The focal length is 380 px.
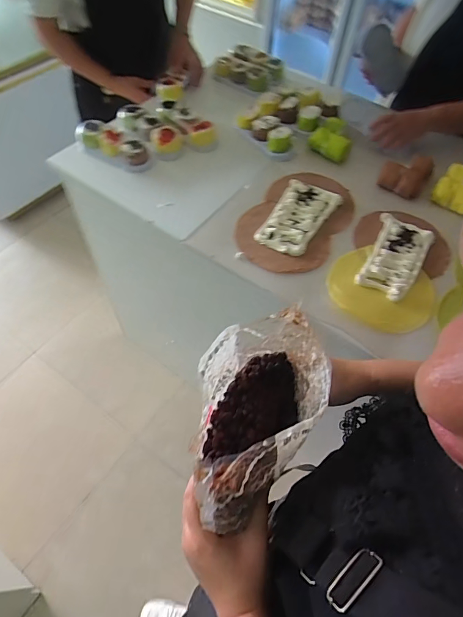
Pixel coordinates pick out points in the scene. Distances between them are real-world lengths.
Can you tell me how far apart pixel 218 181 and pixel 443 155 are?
656 mm

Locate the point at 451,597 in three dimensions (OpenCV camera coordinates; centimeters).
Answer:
(9.8, 12.9, 16.9)

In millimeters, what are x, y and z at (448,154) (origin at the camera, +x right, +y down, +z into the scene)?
(621, -442, 1087)

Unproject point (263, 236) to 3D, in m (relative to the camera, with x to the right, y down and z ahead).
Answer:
(0.070, -0.157, 0.829)

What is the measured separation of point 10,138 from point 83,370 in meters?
0.998

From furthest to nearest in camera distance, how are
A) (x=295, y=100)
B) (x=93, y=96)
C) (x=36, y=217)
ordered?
(x=36, y=217)
(x=93, y=96)
(x=295, y=100)

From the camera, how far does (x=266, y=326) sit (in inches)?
13.98

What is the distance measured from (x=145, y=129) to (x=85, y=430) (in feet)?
4.096

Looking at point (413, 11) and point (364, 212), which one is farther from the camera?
point (413, 11)

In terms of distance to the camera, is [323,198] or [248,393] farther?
[323,198]

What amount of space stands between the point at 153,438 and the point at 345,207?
1156 millimetres

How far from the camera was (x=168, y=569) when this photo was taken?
1291mm

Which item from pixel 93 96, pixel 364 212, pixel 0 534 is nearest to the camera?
pixel 364 212

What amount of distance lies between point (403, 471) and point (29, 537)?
1.637 metres

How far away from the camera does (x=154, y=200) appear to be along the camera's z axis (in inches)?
35.29

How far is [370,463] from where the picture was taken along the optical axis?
0.280 m

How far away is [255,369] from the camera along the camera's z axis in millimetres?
386

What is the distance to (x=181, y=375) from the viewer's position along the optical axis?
5.553 feet

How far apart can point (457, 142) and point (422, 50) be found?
30.4 centimetres

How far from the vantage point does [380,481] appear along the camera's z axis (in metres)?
0.258

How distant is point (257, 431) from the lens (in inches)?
13.84

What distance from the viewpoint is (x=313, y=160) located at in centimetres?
102.8

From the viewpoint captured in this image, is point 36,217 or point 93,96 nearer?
point 93,96
